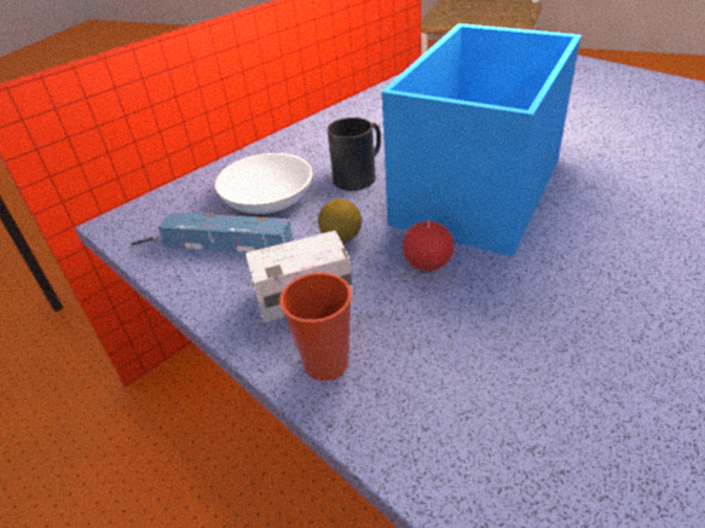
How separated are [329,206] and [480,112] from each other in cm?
25.4

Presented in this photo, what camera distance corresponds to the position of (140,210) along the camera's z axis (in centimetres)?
94.7

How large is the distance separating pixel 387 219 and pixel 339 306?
26.2cm

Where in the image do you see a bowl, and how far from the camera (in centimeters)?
[264, 183], 97.5 centimeters

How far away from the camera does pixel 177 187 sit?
99.7cm

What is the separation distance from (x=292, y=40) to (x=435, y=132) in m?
0.784

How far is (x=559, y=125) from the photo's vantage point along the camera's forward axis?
2.848 ft

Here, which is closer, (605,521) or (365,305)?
(605,521)

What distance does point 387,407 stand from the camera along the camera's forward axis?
605 mm

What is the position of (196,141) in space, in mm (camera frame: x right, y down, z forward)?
(-363, -284, 1284)

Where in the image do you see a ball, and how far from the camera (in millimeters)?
[340,219], 790 millimeters

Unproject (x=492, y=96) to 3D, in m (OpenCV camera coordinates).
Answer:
(0.248, -0.297, 0.955)

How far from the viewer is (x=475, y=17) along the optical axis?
2.146 m

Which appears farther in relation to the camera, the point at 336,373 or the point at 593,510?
the point at 336,373

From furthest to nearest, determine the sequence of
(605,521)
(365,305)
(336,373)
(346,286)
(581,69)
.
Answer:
1. (581,69)
2. (365,305)
3. (336,373)
4. (346,286)
5. (605,521)

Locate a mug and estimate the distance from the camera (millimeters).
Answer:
(353,152), 898 millimeters

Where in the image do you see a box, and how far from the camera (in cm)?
(224, 232), 81.9 cm

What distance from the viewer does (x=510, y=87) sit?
0.930 metres

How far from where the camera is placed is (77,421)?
138.0 cm

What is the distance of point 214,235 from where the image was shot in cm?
82.6

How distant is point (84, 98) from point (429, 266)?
774 mm
